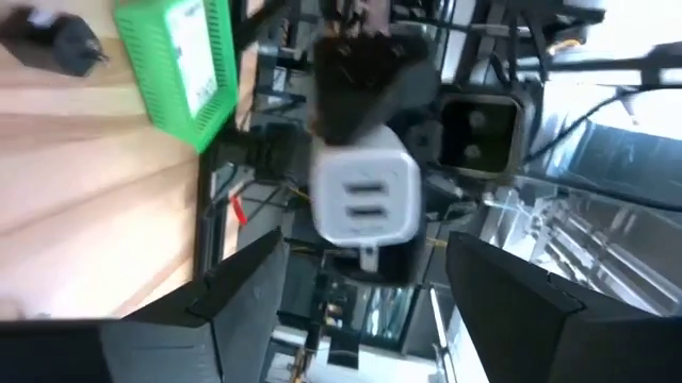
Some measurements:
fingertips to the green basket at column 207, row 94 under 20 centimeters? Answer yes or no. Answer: no
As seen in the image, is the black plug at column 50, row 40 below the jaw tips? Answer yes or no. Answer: no
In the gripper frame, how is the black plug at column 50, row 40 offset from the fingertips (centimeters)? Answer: left 18.7 centimeters, up 6.6 centimeters, forward 13.3 centimeters
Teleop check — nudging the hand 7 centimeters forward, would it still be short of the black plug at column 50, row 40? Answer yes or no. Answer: yes
